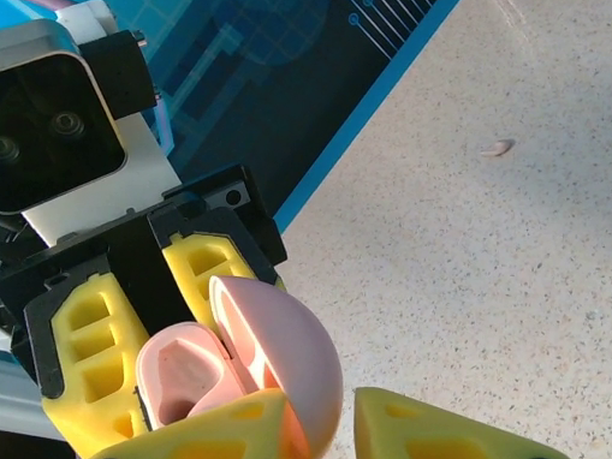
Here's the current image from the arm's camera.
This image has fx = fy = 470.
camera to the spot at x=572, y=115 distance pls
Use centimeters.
46.2 cm.
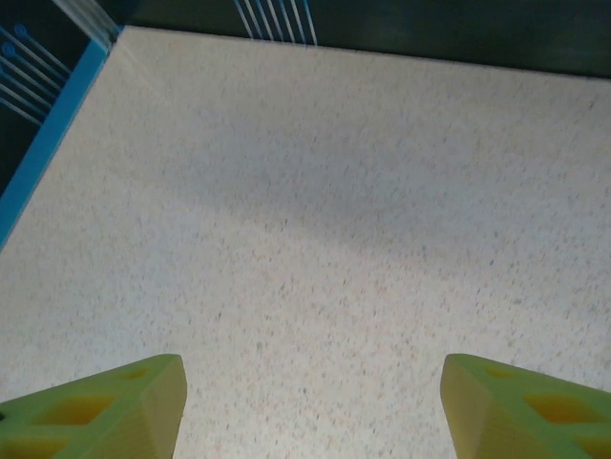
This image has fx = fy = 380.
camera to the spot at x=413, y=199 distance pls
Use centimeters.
44.5 cm.
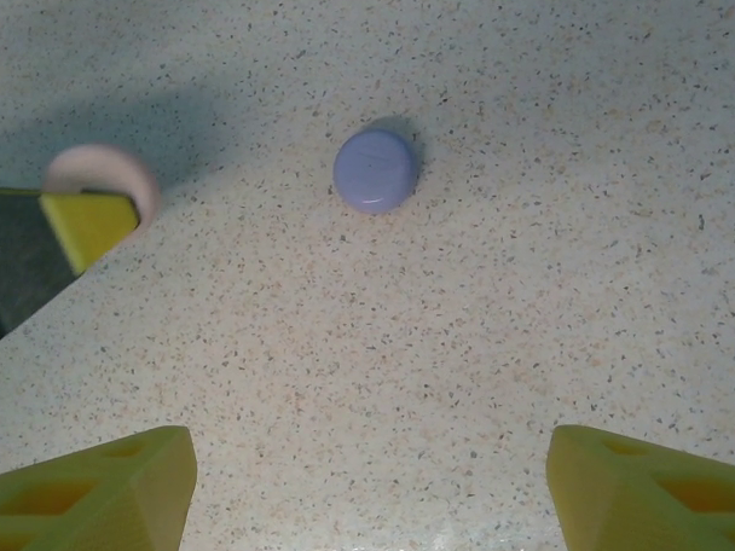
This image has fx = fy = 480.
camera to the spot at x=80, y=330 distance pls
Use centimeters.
33.4 cm.
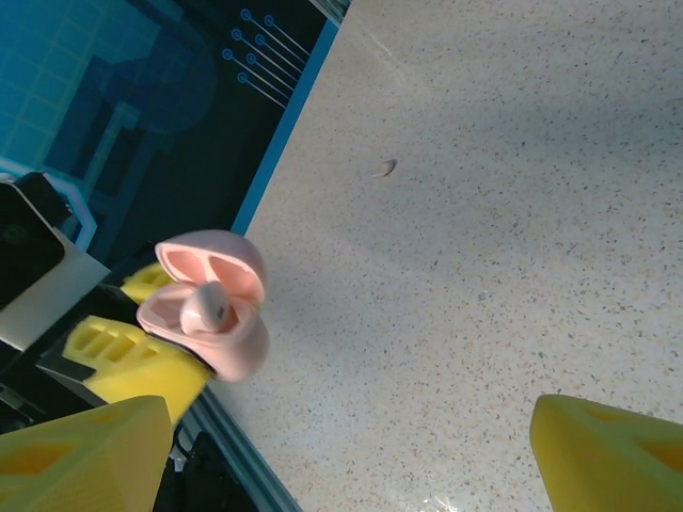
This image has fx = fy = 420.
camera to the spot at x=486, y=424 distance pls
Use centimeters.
33.9 cm.
